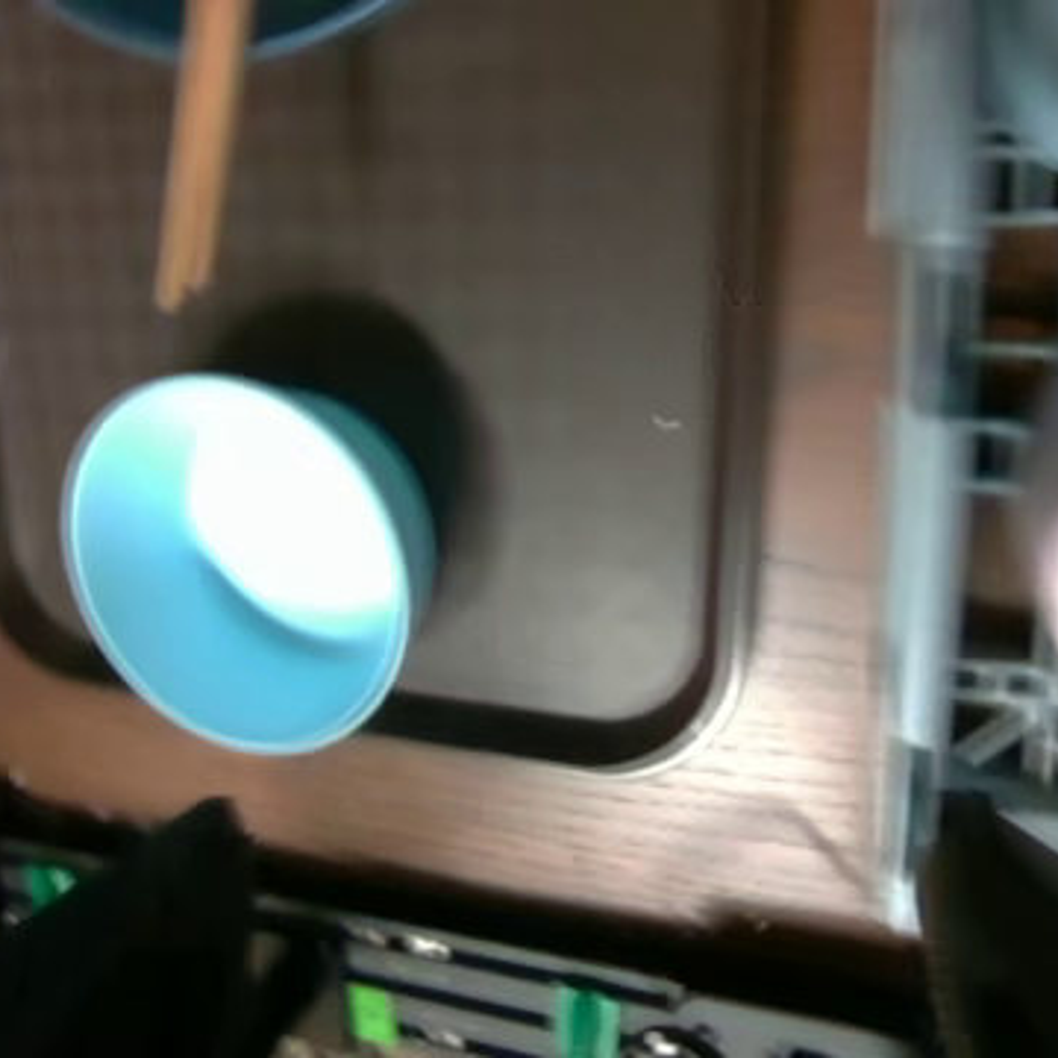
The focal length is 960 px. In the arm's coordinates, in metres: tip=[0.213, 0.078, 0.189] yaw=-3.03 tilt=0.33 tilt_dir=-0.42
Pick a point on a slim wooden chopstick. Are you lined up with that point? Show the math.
Slim wooden chopstick: pixel (192, 263)
Going straight down, the gripper lands at: (762, 477)
Error right in the picture ≈ -0.137 m
Error up in the picture ≈ 0.060 m
Picture right, in the arm's axes = (cos(yaw), sin(yaw)) = (cos(-3.03), sin(-3.03)) = (-0.994, -0.111)
Picture up, in the arm's axes = (-sin(yaw), cos(yaw)) = (0.111, -0.994)
Move = error right × picture right + error up × picture up = -0.137 × (-0.994, -0.111) + 0.060 × (0.111, -0.994) = (0.143, -0.044) m
Target = tip + move = (0.213, 0.078) + (0.143, -0.044) = (0.356, 0.034) m
Length of the move = √(0.143² + (-0.044)²) = 0.150 m
Lined up (within 0.02 m)? 0.150 ≥ 0.02, so no
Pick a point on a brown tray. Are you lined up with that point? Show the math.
Brown tray: pixel (498, 163)
Going straight down, the gripper lands at: (762, 477)
Error right in the picture ≈ -0.081 m
Error up in the picture ≈ 0.088 m
Picture right, in the arm's axes = (cos(yaw), sin(yaw)) = (cos(-3.03), sin(-3.03)) = (-0.994, -0.111)
Picture up, in the arm's axes = (-sin(yaw), cos(yaw)) = (0.111, -0.994)
Move = error right × picture right + error up × picture up = -0.081 × (-0.994, -0.111) + 0.088 × (0.111, -0.994) = (0.090, -0.078) m
Target = tip + move = (0.213, 0.078) + (0.090, -0.078) = (0.303, 0.000) m
Length of the move = √(0.090² + (-0.078)²) = 0.119 m
Lined up (within 0.02 m)? 0.119 ≥ 0.02, so no
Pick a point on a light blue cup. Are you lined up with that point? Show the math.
Light blue cup: pixel (251, 539)
Going straight down, the gripper lands at: (762, 477)
Error right in the picture ≈ -0.177 m
Error up in the picture ≈ -0.036 m
Picture right, in the arm's axes = (cos(yaw), sin(yaw)) = (cos(-3.03), sin(-3.03)) = (-0.994, -0.111)
Picture up, in the arm's axes = (-sin(yaw), cos(yaw)) = (0.111, -0.994)
Move = error right × picture right + error up × picture up = -0.177 × (-0.994, -0.111) + (-0.036) × (0.111, -0.994) = (0.172, 0.055) m
Target = tip + move = (0.213, 0.078) + (0.172, 0.055) = (0.385, 0.133) m
Length of the move = √(0.172² + 0.055²) = 0.181 m
Lined up (within 0.02 m)? 0.181 ≥ 0.02, so no
